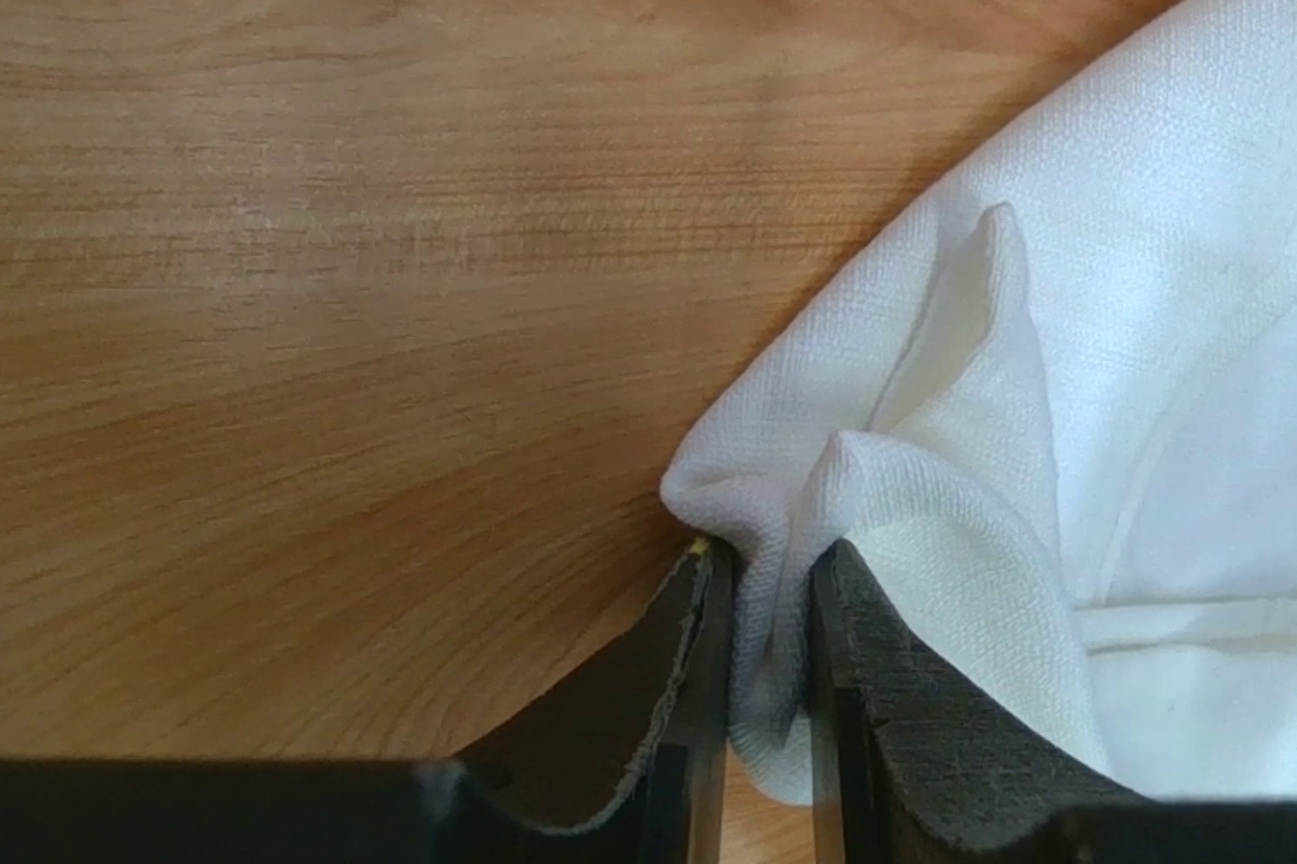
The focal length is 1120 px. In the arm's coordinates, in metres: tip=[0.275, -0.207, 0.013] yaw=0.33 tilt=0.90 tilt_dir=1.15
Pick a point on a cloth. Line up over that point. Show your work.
Cloth: at (1098, 395)
Spot straight below the gripper: (728, 550)
Offset right in the picture ≈ 0.078 m
Offset up in the picture ≈ 0.011 m
Picture right, in the arm's axes = (cos(yaw), sin(yaw)) = (cos(0.33), sin(0.33)) = (0.946, 0.324)
Picture up, in the arm's axes = (-sin(yaw), cos(yaw)) = (-0.324, 0.946)
Move = offset right × picture right + offset up × picture up = 0.078 × (0.946, 0.324) + 0.011 × (-0.324, 0.946) = (0.070, 0.036) m
Target = tip + move = (0.275, -0.207) + (0.070, 0.036) = (0.345, -0.171) m
Distance to move = √(0.070² + 0.036²) = 0.079 m
Lined up already (within 0.02 m)? 0.079 ≥ 0.02, so no
